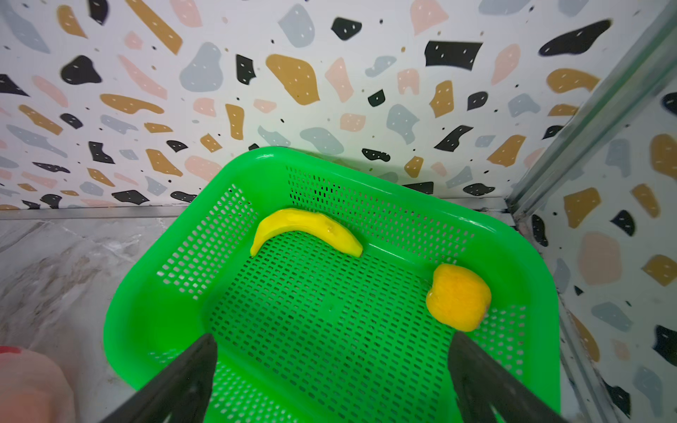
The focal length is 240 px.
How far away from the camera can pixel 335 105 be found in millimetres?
272

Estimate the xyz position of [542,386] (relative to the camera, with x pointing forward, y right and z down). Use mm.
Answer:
(174, 154, 120)

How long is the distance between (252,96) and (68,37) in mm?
169

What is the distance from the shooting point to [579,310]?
308mm

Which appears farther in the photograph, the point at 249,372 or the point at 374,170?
the point at 374,170

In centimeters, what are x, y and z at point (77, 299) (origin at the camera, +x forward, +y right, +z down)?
(32.8, -35.5, 11.6)

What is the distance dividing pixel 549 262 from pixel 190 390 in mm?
456

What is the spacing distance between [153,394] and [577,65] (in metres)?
0.377

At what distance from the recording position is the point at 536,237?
0.368m

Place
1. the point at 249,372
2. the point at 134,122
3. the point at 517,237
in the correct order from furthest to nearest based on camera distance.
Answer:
the point at 134,122 → the point at 249,372 → the point at 517,237

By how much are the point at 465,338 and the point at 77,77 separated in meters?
0.403

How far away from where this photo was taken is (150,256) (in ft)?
0.821

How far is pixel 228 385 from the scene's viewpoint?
0.226 metres

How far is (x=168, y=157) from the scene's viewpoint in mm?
341

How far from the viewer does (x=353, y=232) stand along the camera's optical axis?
33.8cm

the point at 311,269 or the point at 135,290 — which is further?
the point at 311,269

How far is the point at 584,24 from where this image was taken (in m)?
0.205

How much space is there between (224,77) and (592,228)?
0.458 metres

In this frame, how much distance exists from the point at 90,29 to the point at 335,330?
0.374 m

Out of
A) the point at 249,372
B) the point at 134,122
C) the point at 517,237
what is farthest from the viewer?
the point at 134,122

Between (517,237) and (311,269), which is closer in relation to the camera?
(517,237)

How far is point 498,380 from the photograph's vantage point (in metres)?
0.065

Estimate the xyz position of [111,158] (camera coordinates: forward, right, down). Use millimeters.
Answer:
(342, -322, -71)
